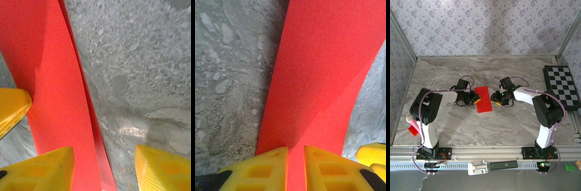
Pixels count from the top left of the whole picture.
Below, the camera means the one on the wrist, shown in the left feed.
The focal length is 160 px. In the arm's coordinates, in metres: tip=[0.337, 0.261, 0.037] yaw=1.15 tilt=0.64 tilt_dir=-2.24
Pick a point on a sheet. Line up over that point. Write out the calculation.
Sheet: at (33, 56)
Spot straight below the gripper: (122, 137)
Error right in the image ≈ -0.084 m
Error up in the image ≈ 0.053 m
Image right, in the arm's axes = (cos(yaw), sin(yaw)) = (cos(1.15), sin(1.15)) = (0.408, 0.913)
Image up, in the arm's axes = (-sin(yaw), cos(yaw)) = (-0.913, 0.408)
Move = error right × image right + error up × image up = -0.084 × (0.408, 0.913) + 0.053 × (-0.913, 0.408) = (-0.083, -0.055) m
Goal = tip + move = (0.337, 0.261) + (-0.083, -0.055) = (0.254, 0.206) m
Length of the move = √((-0.083)² + (-0.055)²) = 0.100 m
Lined up before the move (within 0.02 m)? 0.100 ≥ 0.02, so no
